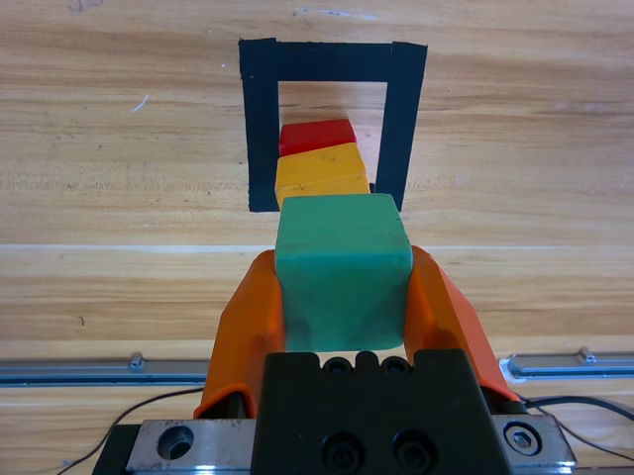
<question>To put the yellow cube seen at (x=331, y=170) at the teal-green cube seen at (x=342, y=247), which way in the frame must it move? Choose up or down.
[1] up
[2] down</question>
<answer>2</answer>
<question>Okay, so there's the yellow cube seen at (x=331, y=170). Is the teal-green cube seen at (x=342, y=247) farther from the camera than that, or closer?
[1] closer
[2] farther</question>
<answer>1</answer>
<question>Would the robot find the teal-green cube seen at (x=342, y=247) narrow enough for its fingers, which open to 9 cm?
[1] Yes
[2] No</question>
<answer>1</answer>
